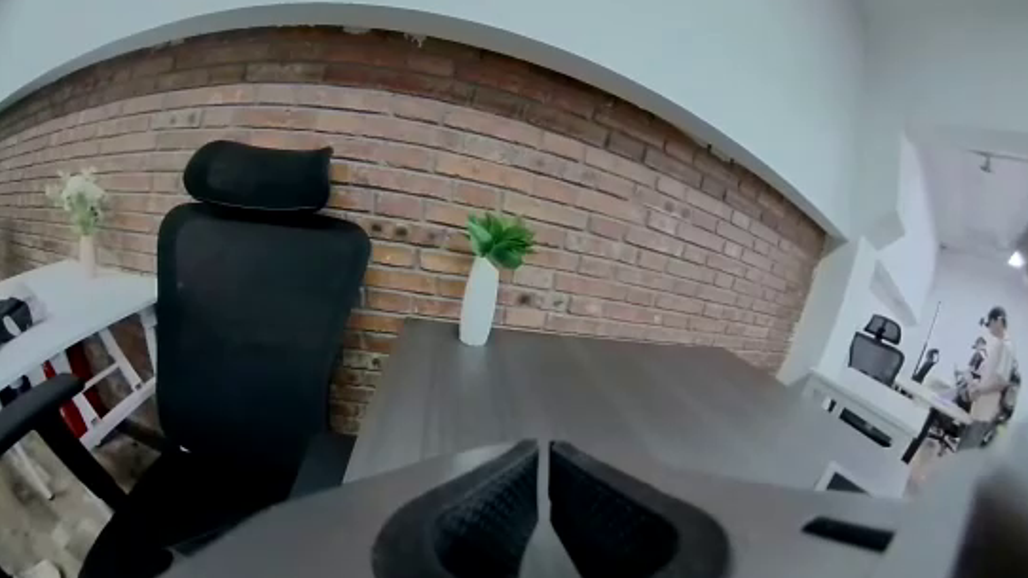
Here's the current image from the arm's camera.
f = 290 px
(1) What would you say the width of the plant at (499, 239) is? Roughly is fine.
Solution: 133 mm
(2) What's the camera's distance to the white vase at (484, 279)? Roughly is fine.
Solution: 604 mm
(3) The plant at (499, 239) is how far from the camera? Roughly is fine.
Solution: 579 mm
